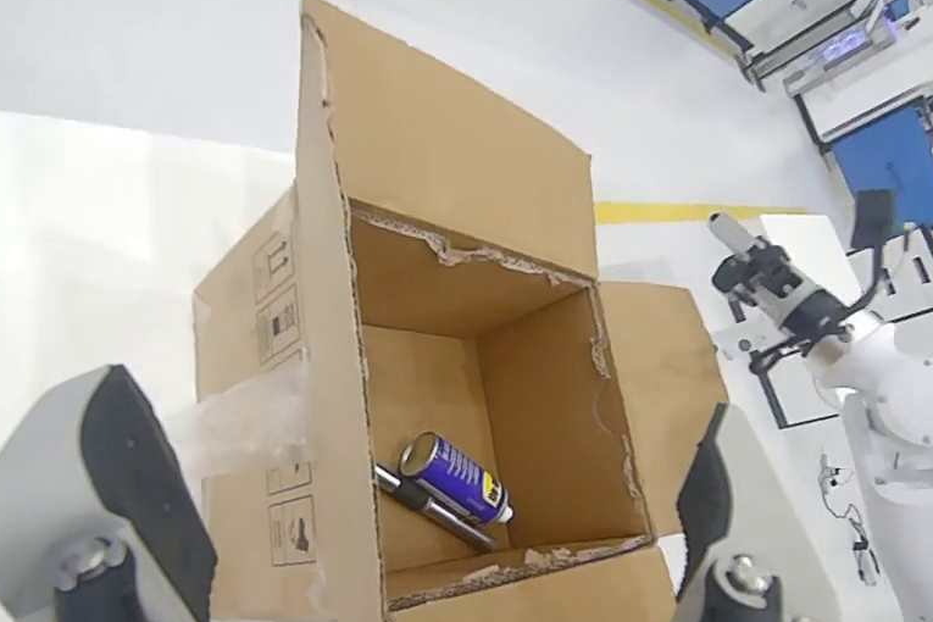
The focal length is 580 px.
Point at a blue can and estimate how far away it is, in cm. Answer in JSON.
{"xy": [429, 460], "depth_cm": 48.3}
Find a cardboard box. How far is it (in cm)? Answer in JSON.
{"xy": [423, 259], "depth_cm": 41.5}
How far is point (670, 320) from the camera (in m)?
0.530
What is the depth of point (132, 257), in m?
0.417
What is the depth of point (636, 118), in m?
2.869
